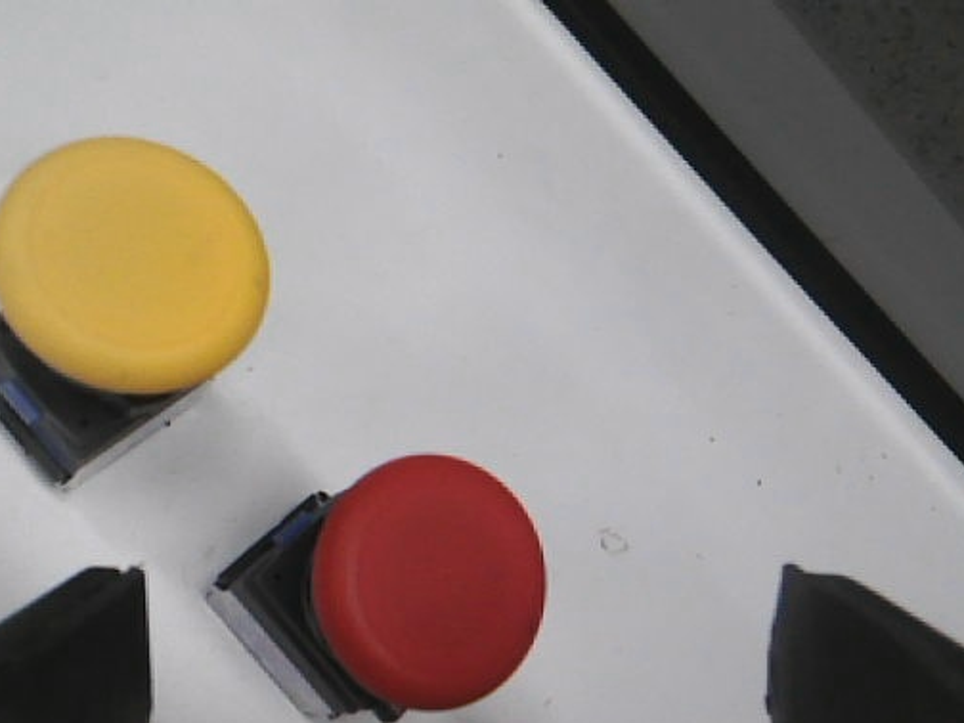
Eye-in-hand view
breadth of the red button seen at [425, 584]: 4cm
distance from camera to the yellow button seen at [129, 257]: 13cm
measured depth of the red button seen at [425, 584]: 14cm
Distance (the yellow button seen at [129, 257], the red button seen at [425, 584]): 6cm
